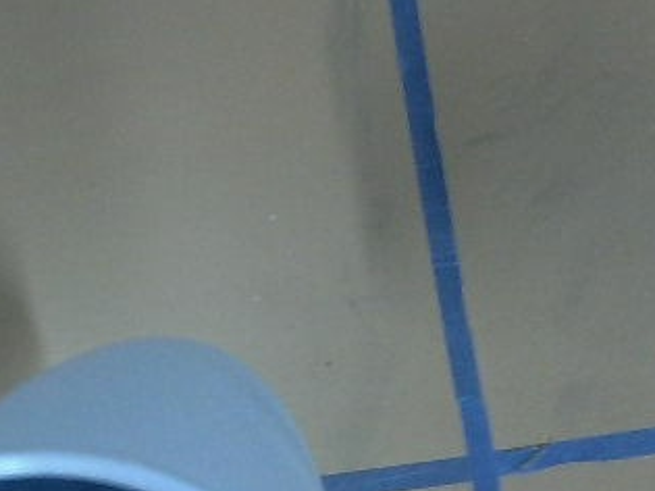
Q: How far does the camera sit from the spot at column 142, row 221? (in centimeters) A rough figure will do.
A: about 36 cm
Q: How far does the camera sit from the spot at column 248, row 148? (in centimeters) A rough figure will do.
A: about 35 cm
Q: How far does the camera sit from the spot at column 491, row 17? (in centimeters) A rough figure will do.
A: about 35 cm
